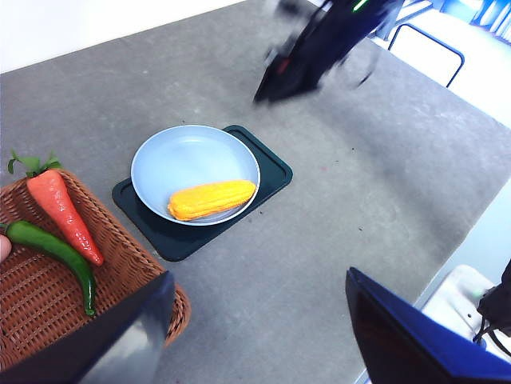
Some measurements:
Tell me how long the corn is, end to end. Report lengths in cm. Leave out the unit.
14.4

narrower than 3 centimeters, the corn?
No.

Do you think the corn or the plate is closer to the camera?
corn

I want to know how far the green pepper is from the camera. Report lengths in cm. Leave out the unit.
45.3

